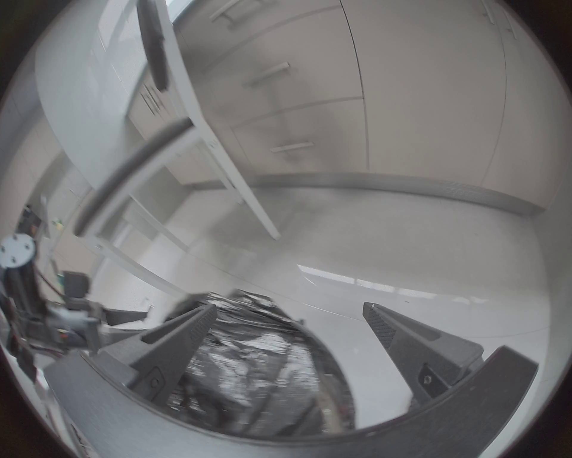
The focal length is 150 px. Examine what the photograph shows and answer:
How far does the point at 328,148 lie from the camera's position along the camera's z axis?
1.407ft

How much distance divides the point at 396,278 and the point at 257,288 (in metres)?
0.389

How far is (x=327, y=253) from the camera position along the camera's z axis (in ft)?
1.460

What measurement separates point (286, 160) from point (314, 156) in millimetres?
108

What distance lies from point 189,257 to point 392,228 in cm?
83.4

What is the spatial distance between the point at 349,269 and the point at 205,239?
63.7cm

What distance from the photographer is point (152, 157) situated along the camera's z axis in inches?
8.59

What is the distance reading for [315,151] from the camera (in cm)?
45.5

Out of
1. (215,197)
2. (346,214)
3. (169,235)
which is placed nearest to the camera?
(346,214)

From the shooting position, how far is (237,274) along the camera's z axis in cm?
50.8

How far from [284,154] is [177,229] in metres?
0.830

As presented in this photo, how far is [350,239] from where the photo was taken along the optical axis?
44.7 cm

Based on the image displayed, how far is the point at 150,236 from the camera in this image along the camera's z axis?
34.52 inches

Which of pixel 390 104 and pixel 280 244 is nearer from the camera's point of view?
pixel 390 104

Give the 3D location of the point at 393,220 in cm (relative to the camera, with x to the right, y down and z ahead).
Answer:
(33.8, -2.5, 42.9)

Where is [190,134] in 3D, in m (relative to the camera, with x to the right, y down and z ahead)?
(-0.190, -0.185, 0.246)

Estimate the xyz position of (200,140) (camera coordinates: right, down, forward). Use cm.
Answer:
(-17.7, -18.2, 26.7)

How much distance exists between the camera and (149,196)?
837 mm

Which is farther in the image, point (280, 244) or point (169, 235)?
point (169, 235)

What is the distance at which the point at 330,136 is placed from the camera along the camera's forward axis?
1.292 ft

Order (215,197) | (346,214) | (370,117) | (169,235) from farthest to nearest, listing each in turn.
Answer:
1. (215,197)
2. (169,235)
3. (346,214)
4. (370,117)

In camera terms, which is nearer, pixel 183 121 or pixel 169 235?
pixel 183 121

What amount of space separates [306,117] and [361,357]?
614mm
